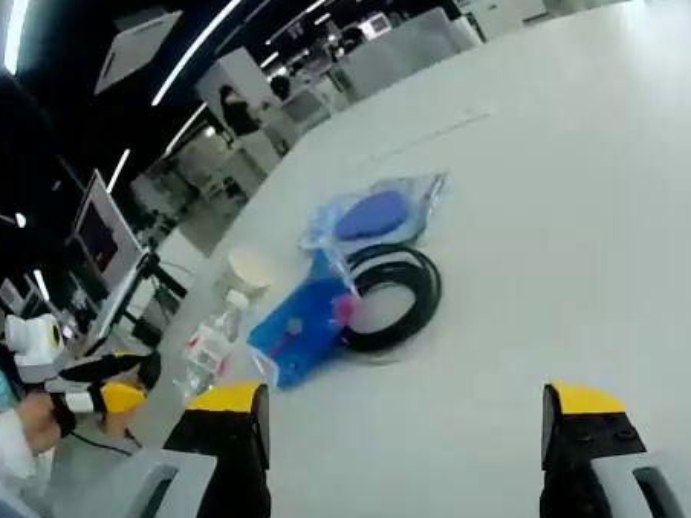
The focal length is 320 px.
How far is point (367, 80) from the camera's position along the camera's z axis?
1184 millimetres

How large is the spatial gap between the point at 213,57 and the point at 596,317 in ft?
17.02

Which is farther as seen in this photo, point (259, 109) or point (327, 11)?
point (259, 109)

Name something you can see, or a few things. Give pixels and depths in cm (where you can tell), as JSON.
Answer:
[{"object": "cup", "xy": [251, 268], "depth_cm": 45.8}, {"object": "clear bag", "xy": [379, 214]}, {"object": "blue packet", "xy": [297, 329], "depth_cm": 31.3}, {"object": "bottle", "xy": [210, 346], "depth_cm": 38.1}, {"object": "coiled black cable", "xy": [389, 294]}]

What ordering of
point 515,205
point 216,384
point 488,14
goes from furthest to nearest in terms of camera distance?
point 488,14 → point 216,384 → point 515,205

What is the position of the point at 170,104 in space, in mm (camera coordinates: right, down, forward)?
(-2817, -2276, 4060)

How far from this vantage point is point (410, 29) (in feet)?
3.31

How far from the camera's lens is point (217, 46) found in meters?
3.72

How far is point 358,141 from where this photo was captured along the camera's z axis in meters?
0.71

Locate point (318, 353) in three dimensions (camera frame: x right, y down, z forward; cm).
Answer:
(-2.5, 8.3, 27.7)

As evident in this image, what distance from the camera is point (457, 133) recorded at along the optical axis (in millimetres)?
440

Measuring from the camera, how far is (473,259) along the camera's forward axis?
0.26 meters

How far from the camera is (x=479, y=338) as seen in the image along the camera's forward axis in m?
0.21

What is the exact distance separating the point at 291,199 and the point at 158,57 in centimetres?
415.9

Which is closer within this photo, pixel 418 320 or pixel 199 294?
pixel 418 320

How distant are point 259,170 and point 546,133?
166.85 inches

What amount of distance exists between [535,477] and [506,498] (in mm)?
20

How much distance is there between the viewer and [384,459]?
18.7 centimetres
